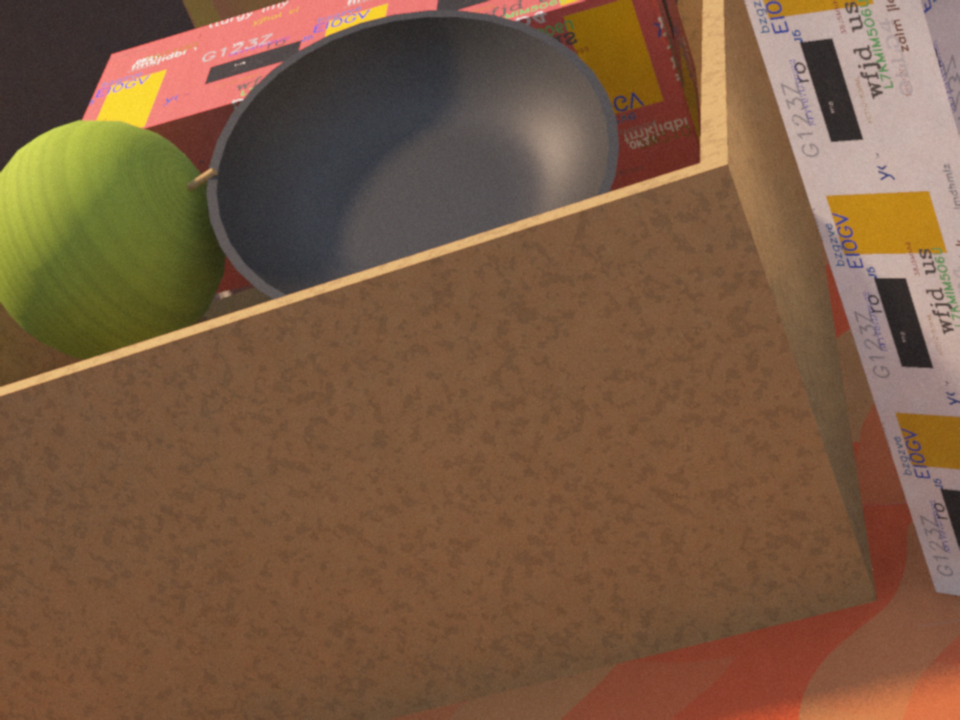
Input: The bowl seen at (404, 145) and pixel (933, 498): which of them is farther from the lens?
Output: the bowl seen at (404, 145)
Input: Need the closer of pixel (849, 358) and pixel (517, 642) to the camera.
Output: pixel (517, 642)
Input: Pixel (944, 245) is how far from the camera, in inches?
Output: 13.9 inches
Input: What's the distance to pixel (724, 182) from the camera position, in inches?
Output: 14.7 inches
Input: I need the actual distance from the bowl seen at (404, 145) to pixel (459, 494), not the on-screen one. Report lengths in inches.
Output: 6.0 inches
Input: Please report the distance between the lens and pixel (221, 359). Report lengths in inches.
Output: 16.1 inches
Input: Need depth of pixel (459, 494) from the camera. Report lengths in inches.
Output: 16.5 inches
